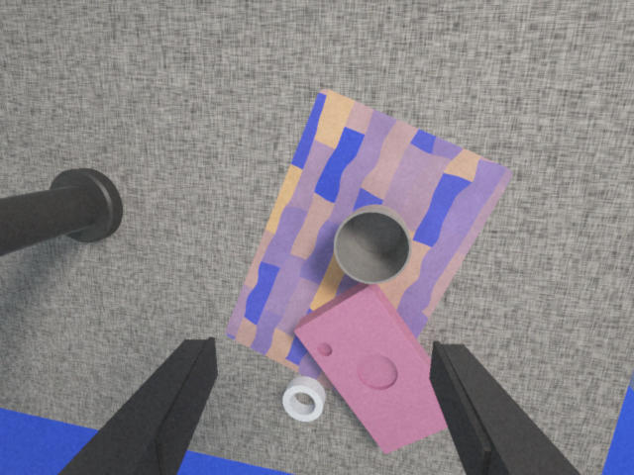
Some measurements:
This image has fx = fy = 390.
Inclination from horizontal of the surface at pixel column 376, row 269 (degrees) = 85
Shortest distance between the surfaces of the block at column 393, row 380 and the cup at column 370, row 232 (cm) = 2
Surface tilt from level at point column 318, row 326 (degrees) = 0
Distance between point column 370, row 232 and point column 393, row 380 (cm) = 17
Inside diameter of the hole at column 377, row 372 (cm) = 4
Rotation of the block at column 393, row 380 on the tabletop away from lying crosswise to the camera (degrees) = 53
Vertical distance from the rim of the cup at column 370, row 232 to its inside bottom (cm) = 6
